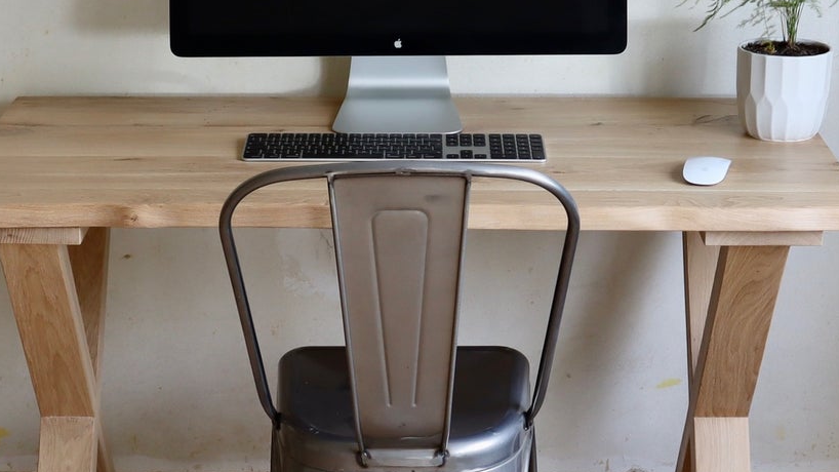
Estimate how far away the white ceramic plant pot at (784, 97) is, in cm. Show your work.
Edge pixels: (781, 41), (781, 142)
True span ~ 14.9 cm
Span in the image = 142 - 41 = 101 px
Focal length ~ 1460 px
Depth = focal length * true span / span in the image = 1460 * 14.9 / 101 = 215.4 cm
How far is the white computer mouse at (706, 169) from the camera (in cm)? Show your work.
Edge pixels: (681, 170), (729, 170)
True span ~ 6.6 cm
Span in the image = 729 - 681 = 48 px
Depth = focal length * true span / span in the image = 1460 * 6.6 / 48 = 200.8 cm
